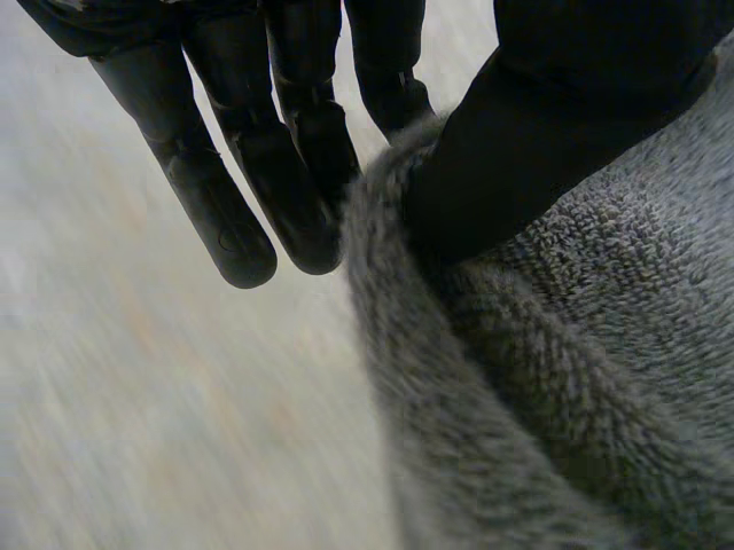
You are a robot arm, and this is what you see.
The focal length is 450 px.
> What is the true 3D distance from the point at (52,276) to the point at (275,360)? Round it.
12 inches.
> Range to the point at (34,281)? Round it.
22 inches.
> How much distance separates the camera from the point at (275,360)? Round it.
21 inches.
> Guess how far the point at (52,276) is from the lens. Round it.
22 inches.
